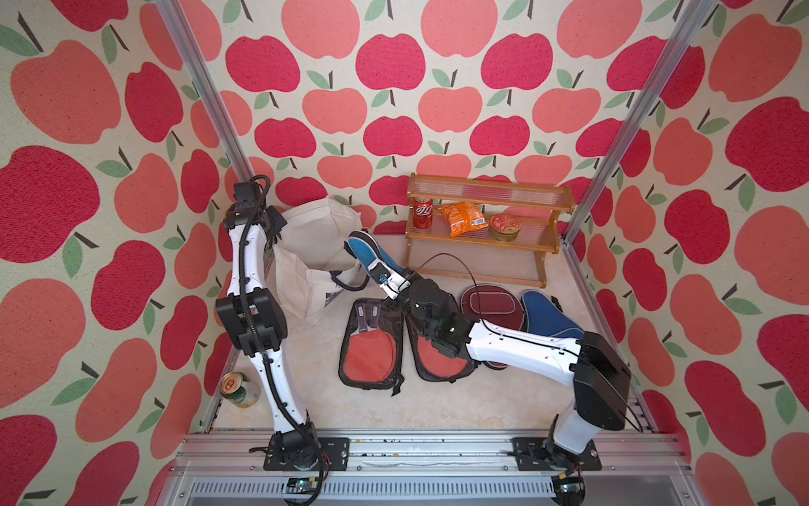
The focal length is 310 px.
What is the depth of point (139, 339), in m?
0.642
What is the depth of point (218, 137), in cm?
91.7
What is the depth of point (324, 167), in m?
1.044
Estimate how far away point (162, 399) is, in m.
0.705
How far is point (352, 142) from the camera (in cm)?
98.2
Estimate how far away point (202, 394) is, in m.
0.842
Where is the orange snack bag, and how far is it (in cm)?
(462, 218), 100.7 cm
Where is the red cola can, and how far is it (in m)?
(422, 206), 0.963 m
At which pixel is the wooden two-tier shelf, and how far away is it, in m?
(470, 212), 1.014 m
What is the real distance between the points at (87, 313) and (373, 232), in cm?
87.4
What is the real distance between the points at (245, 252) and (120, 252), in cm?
22.8
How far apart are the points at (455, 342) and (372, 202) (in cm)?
73.1
